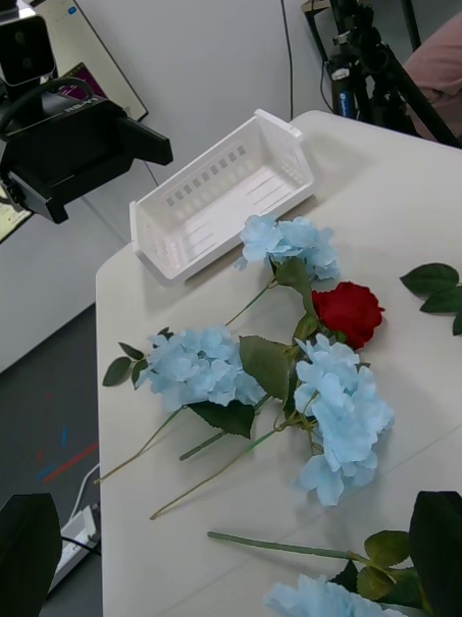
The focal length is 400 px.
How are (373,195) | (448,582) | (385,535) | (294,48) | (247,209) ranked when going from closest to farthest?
(448,582) < (385,535) < (373,195) < (247,209) < (294,48)

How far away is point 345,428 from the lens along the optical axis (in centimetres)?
35.6

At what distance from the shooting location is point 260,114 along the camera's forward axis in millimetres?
846

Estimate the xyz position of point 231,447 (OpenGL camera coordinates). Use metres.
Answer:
(0.000, -0.170, -0.493)

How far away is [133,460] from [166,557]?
6.11 inches

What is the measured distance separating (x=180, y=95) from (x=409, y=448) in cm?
224.3

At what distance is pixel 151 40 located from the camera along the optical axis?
199.7 centimetres

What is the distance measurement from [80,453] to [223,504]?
1.588 metres

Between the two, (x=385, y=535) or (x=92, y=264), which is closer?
(x=385, y=535)

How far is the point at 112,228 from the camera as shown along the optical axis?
238.9 cm

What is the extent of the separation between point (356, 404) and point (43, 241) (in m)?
2.319

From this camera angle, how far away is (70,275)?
2455 millimetres

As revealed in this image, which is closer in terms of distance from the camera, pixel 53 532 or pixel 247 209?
pixel 53 532

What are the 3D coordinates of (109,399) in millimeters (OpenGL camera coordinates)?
(-209, -157, -689)

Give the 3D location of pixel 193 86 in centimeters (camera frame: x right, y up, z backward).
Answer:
(-20.5, 121.1, -215.7)

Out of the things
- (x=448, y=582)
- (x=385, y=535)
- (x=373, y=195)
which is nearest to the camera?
(x=448, y=582)

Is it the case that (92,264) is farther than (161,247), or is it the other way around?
(92,264)

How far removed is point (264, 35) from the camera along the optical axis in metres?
2.148

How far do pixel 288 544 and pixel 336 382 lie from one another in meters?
0.164

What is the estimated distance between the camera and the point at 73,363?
234.4cm

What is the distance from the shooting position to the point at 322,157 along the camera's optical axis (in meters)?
0.849

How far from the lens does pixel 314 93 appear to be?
241.2 cm

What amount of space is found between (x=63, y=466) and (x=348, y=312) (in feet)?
5.792
